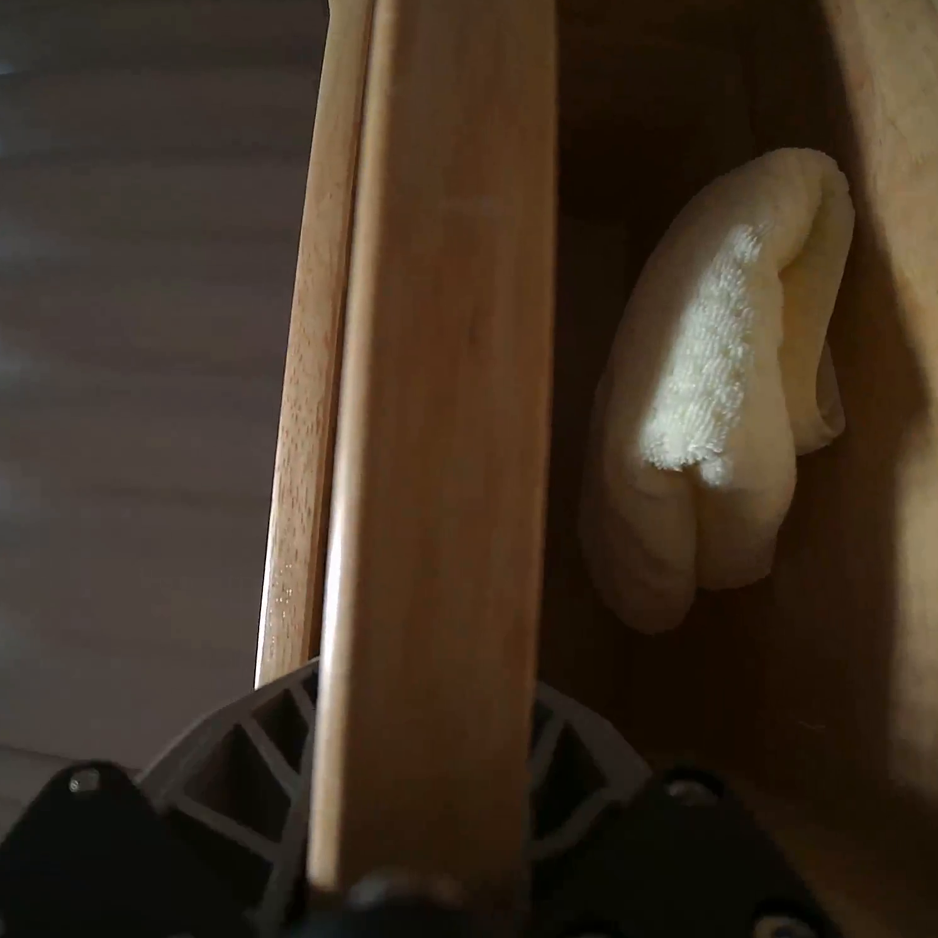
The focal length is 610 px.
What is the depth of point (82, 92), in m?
1.08
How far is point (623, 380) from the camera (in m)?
0.23
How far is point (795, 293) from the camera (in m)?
0.21
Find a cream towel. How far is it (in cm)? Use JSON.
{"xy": [717, 387], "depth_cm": 18.4}
